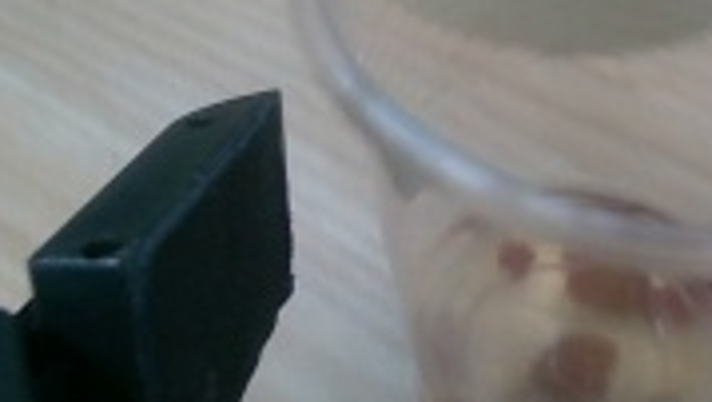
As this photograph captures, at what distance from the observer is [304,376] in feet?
0.509

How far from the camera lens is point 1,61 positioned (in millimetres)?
208

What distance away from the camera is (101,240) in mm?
71

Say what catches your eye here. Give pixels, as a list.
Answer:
- clear plastic cup (670, 173)

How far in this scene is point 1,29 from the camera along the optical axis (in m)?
0.214

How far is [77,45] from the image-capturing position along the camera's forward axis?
8.25 inches

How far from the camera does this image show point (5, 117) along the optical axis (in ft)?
0.648
